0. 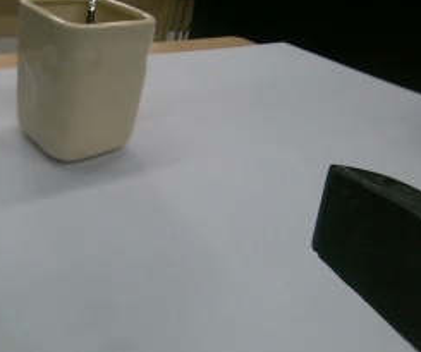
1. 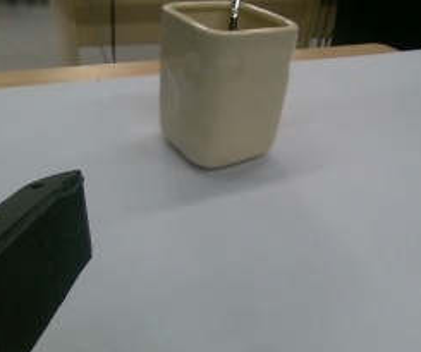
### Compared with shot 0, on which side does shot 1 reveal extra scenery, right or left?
left

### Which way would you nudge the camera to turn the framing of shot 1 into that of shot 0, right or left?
right

